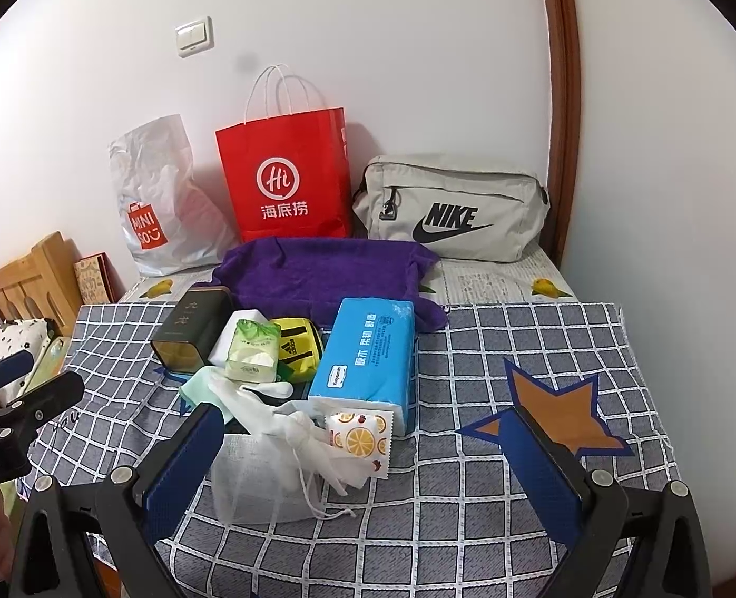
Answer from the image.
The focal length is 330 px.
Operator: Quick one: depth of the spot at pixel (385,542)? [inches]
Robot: 7.9
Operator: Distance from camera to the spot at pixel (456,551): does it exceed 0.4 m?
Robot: nope
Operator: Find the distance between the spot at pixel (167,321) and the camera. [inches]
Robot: 15.0
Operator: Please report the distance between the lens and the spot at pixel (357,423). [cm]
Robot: 27.7
